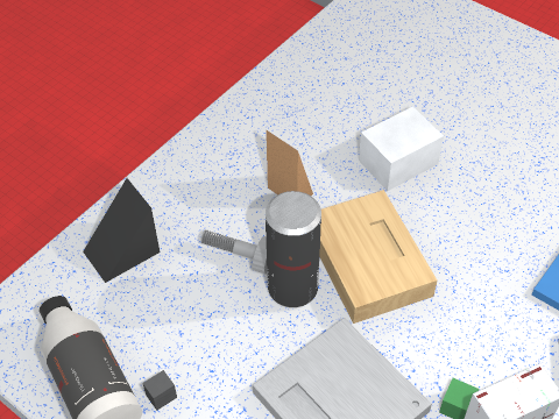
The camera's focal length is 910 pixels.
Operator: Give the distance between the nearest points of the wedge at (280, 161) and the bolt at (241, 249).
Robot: Around 7 cm
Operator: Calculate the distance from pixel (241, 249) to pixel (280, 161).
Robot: Around 11 cm
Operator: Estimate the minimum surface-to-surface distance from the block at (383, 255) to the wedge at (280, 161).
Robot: Around 3 cm
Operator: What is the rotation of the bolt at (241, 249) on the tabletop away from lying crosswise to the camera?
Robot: Around 21°
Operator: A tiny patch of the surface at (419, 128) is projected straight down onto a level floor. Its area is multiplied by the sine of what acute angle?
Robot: Around 90°
